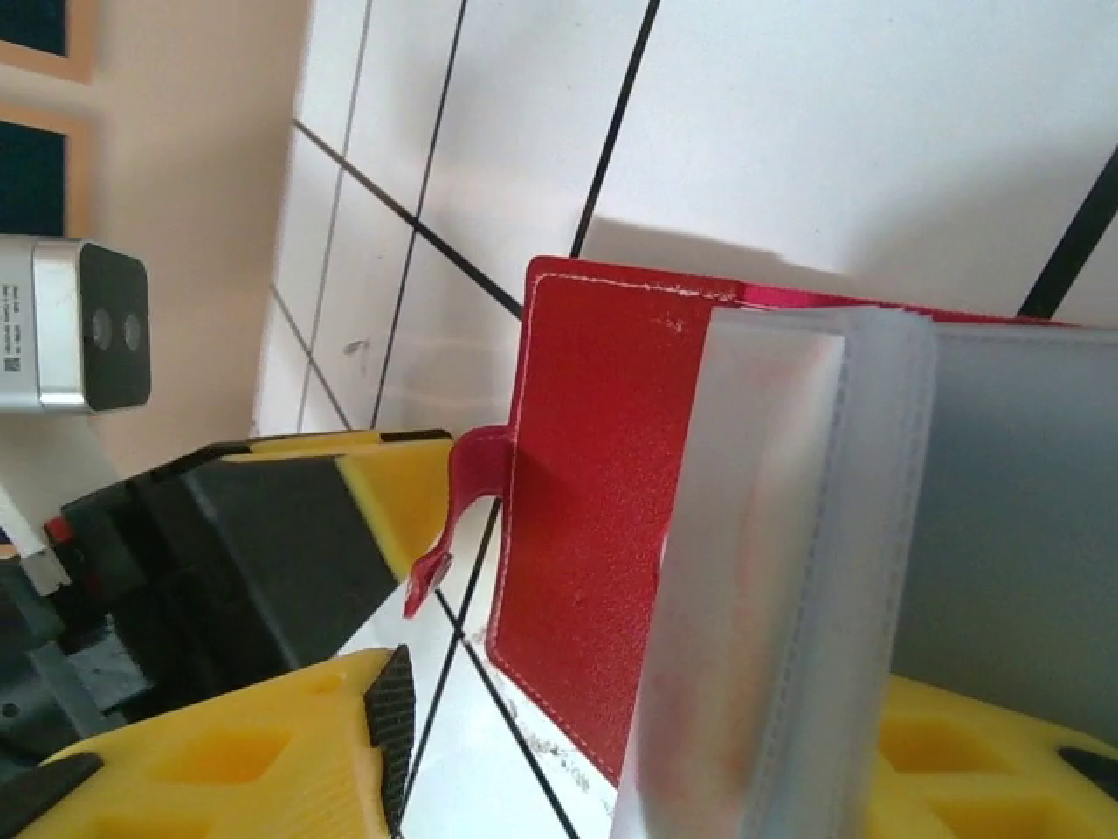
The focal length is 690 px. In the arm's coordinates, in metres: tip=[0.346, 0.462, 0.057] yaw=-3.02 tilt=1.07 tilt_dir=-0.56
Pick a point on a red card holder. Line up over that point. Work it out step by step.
Red card holder: at (586, 525)
Spot straight below the gripper: (782, 641)
Offset right in the picture: about -0.042 m
Offset up in the picture: about 0.019 m
Picture right, in the arm's axes = (cos(yaw), sin(yaw)) = (cos(-3.02), sin(-3.02)) = (-0.993, -0.121)
Picture up, in the arm's axes = (-sin(yaw), cos(yaw)) = (0.121, -0.993)
Move = offset right * picture right + offset up * picture up = -0.042 * (-0.993, -0.121) + 0.019 * (0.121, -0.993) = (0.044, -0.014) m
Target = tip + move = (0.346, 0.462) + (0.044, -0.014) = (0.390, 0.448) m
Distance to move = sqrt(0.044^2 + (-0.014)^2) = 0.046 m
Lined up already (within 0.02 m)? 0.046 >= 0.02, so no
